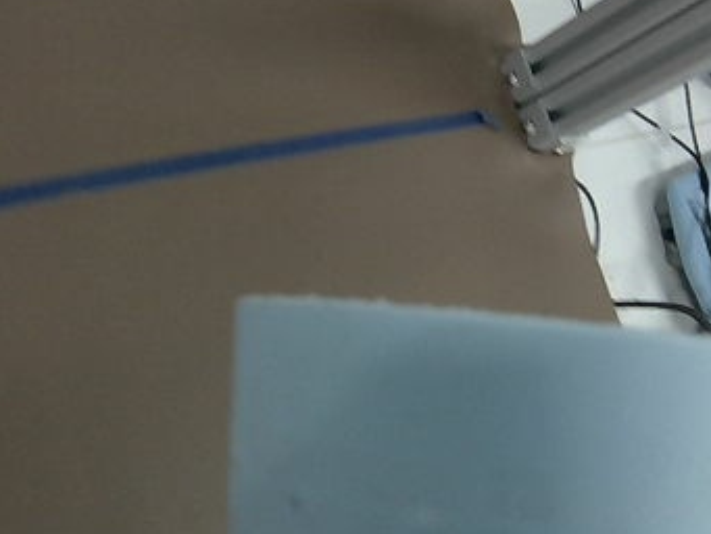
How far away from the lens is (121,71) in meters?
0.474

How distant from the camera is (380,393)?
9.6 centimetres

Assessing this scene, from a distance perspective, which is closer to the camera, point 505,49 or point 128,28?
point 128,28

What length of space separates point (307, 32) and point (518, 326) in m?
0.467

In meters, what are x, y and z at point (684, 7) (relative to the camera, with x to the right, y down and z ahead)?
(0.171, -0.135, 0.491)

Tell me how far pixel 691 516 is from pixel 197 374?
37.0cm

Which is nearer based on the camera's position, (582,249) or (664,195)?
(582,249)

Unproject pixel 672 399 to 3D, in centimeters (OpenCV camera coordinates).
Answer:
(3.2, 1.3, 9.8)

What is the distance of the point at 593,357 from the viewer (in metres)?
0.095

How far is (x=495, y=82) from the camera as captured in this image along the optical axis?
603 millimetres

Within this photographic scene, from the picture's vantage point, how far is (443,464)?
0.095 metres

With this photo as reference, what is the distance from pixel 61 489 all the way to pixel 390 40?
312mm

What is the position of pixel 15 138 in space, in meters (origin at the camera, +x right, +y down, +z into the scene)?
(-0.155, -0.059, 0.438)

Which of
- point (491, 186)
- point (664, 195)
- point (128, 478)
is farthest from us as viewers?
point (664, 195)

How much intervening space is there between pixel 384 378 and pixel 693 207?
748mm

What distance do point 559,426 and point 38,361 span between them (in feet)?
1.183

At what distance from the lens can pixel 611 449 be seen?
96 mm

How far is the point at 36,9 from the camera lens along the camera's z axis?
1.505 ft

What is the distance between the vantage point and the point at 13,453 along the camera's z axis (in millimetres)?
405

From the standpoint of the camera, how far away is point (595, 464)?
0.314 feet

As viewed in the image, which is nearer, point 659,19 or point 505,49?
point 659,19

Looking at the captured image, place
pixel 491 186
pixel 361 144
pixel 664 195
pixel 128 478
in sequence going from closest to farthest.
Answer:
pixel 128 478 < pixel 361 144 < pixel 491 186 < pixel 664 195

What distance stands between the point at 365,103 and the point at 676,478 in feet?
1.521
